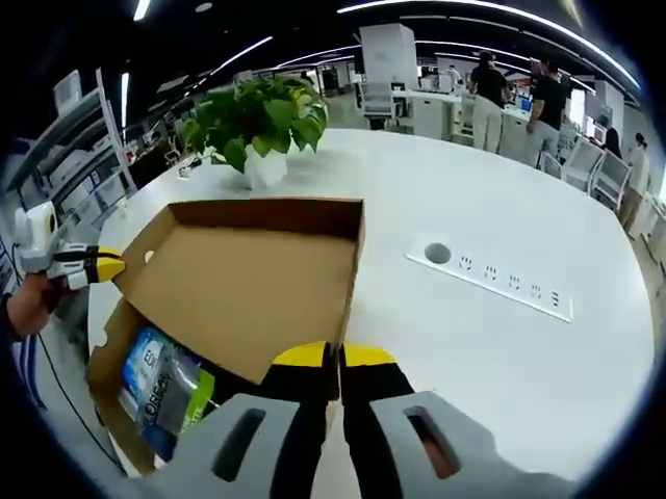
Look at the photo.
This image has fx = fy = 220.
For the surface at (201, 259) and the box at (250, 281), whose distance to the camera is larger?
The surface at (201, 259) is the farther one.
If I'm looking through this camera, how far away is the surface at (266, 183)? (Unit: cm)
The camera is 52.9 cm from the surface at (266, 183).
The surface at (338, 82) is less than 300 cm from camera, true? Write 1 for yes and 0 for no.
0
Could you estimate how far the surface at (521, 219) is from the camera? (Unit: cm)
I'd say 31.4 cm.
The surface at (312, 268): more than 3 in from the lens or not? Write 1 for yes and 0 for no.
1
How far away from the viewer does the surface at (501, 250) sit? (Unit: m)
Roughly 0.275 m from the viewpoint.
